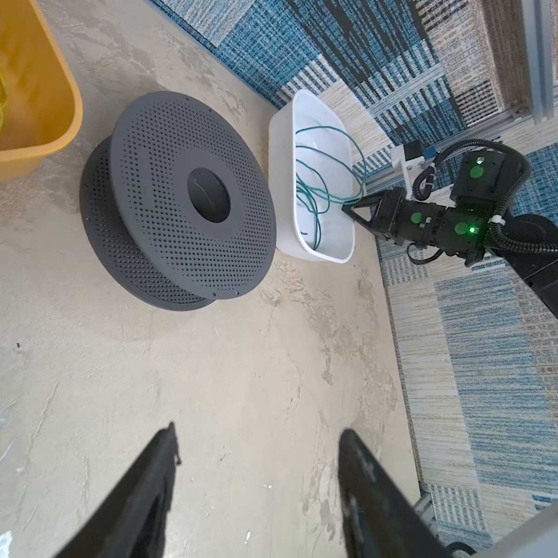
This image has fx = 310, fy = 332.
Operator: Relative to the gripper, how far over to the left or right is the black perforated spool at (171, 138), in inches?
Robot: left by 3.0 inches
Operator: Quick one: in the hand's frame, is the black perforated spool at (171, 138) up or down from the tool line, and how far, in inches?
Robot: up by 2.3 inches
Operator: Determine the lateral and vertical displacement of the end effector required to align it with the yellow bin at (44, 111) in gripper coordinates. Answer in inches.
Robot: left by 6.7 inches and up by 3.2 inches
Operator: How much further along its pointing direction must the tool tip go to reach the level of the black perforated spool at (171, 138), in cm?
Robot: approx. 25.3 centimetres
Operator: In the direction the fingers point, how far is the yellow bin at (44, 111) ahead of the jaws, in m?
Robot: approx. 0.222 metres
